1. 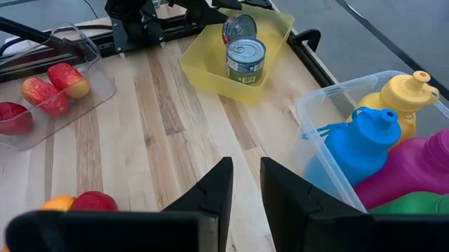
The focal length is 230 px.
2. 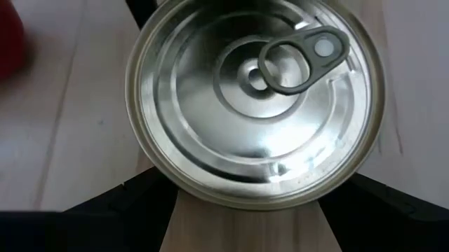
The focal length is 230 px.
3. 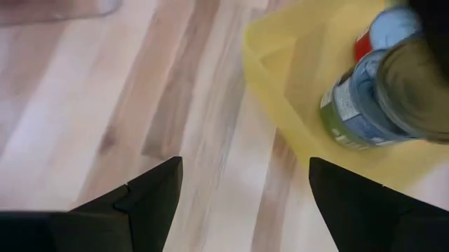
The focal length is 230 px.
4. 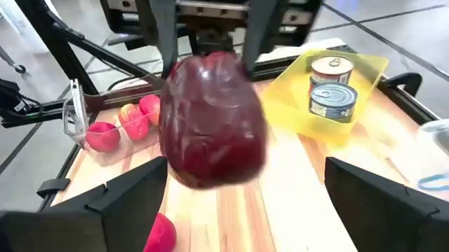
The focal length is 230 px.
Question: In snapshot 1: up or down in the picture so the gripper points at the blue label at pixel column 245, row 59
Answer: up

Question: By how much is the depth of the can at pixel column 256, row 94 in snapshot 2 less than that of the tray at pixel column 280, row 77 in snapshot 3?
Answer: 19.0 centimetres

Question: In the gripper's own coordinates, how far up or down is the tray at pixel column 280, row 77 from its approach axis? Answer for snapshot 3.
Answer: up: 1.7 centimetres

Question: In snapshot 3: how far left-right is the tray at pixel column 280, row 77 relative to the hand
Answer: right: 5.4 centimetres

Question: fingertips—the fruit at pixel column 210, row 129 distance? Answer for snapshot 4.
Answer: 2.5 centimetres

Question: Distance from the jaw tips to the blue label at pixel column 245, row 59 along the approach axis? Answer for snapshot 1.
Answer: 40.5 centimetres

